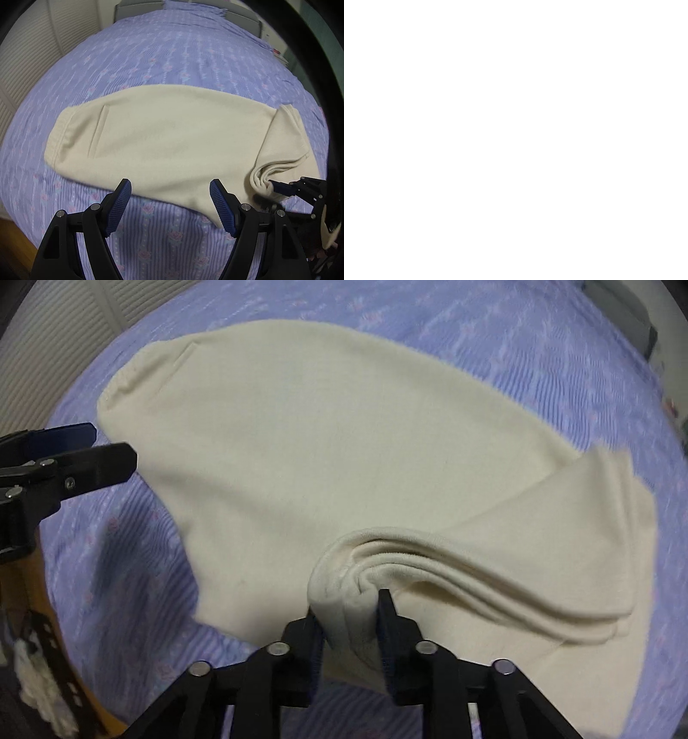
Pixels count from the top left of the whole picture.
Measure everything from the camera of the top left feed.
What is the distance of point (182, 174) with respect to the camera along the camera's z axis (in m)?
0.19

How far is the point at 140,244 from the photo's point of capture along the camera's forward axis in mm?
162

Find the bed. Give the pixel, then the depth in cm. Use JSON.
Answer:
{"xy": [150, 53], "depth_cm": 37.9}

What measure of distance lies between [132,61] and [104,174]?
35.9 cm

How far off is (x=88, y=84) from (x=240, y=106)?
1.375 ft

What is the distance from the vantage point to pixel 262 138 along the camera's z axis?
0.786 feet

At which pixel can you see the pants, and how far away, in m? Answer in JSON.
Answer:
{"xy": [163, 133], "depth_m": 0.219}

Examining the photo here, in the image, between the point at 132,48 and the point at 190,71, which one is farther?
the point at 132,48

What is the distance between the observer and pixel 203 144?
0.705 ft

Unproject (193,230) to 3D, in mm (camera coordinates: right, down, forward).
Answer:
(36, 131, 172)

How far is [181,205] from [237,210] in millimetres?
116

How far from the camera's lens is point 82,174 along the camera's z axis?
18.3cm

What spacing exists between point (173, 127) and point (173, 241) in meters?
0.19

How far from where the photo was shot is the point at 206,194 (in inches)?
6.92

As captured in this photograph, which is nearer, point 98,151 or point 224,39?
point 98,151

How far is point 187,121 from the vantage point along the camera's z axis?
23.1cm

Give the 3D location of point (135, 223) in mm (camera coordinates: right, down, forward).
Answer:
(-54, 121, 177)

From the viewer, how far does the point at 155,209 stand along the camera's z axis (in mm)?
187

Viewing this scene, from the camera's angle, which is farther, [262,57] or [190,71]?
[262,57]
